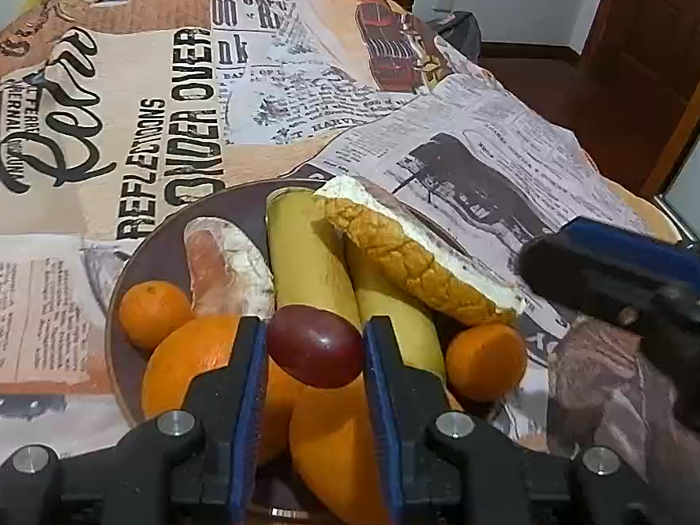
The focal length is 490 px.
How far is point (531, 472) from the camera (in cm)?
6.7
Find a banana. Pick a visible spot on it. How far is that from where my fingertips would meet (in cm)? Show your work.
Where the fingertips would meet: pixel (318, 336), depth ≈ 13.1 cm
Banana: pixel (306, 250), depth ≈ 23.2 cm
Forward = object depth - fingertip depth = 23.2 - 13.1 = 10.1 cm
Right of the fingertips ≈ -0.6 cm
Down from the fingertips ≈ -1.5 cm
Distance = √(forward² + right² + down²) = √(10.1² + (-0.6)² + (-1.5)²) = 10.2 cm
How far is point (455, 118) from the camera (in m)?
0.418
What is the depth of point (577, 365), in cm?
23.1
